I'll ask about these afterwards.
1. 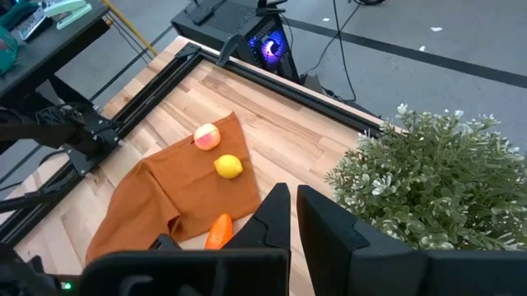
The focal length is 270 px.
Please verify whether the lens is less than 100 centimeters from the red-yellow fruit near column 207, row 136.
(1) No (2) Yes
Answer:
(2)
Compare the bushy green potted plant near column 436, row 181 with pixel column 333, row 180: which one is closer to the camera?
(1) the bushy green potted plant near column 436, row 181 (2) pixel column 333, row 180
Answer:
(1)
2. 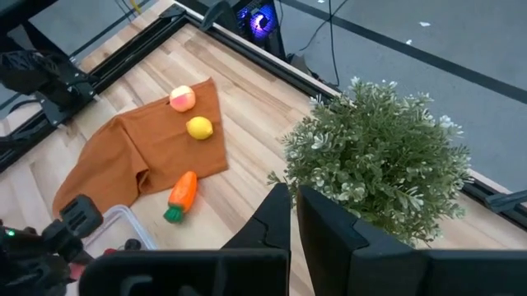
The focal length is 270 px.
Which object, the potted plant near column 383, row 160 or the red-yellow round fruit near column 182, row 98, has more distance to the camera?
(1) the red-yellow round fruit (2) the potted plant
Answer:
(1)
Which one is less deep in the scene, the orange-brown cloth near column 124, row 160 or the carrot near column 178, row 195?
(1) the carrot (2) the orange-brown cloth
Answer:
(1)
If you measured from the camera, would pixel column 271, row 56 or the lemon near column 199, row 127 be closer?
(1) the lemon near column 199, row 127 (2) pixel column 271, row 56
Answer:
(1)
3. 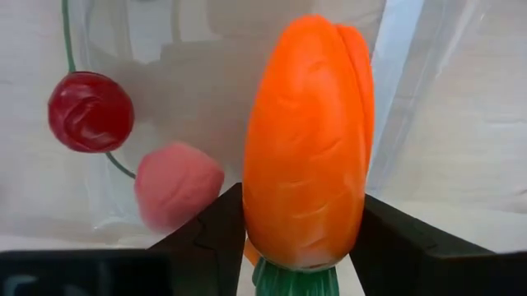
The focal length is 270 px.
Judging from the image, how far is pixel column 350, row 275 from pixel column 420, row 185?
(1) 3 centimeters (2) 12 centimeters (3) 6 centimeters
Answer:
(3)
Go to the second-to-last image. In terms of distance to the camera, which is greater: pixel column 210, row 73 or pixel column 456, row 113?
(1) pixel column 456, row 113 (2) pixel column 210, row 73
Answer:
(1)
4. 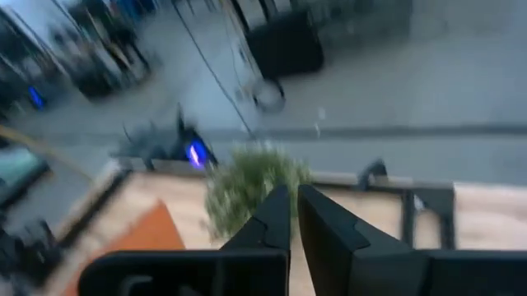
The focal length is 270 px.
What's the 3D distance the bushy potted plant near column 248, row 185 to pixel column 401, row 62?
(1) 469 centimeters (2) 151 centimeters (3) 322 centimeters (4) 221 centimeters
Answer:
(4)
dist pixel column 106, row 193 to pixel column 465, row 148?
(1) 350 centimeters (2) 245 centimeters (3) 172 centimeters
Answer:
(3)
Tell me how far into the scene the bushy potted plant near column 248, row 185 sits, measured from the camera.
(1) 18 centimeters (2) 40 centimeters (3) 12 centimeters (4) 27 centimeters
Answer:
(2)
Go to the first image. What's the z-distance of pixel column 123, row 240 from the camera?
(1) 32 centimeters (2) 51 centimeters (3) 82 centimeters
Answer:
(2)
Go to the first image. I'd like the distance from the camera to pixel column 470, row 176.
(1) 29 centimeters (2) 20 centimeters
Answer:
(2)
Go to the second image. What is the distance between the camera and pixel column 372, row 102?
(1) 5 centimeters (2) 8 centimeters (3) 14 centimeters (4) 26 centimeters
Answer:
(4)
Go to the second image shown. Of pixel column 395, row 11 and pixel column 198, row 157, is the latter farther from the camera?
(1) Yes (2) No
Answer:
(2)
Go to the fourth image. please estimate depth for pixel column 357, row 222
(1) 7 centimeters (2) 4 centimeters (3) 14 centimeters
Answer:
(1)
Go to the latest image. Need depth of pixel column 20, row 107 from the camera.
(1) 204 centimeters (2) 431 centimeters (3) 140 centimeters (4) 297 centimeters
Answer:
(2)
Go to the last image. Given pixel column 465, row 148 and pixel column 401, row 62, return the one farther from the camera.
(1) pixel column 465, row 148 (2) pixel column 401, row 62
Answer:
(2)
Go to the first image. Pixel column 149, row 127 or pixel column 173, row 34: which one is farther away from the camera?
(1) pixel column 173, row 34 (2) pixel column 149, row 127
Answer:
(1)
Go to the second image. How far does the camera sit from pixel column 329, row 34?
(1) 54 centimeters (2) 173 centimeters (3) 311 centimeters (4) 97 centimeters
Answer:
(2)
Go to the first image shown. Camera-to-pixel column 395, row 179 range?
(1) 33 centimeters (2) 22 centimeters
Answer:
(2)
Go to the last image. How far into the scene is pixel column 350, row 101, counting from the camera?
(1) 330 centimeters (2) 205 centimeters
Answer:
(2)
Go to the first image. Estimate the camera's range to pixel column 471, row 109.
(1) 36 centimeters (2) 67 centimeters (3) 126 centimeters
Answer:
(3)
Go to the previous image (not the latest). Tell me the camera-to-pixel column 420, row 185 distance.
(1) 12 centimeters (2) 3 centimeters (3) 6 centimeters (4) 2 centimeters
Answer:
(1)
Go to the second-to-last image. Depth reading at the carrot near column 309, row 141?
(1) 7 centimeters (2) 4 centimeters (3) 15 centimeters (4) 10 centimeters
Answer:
(1)
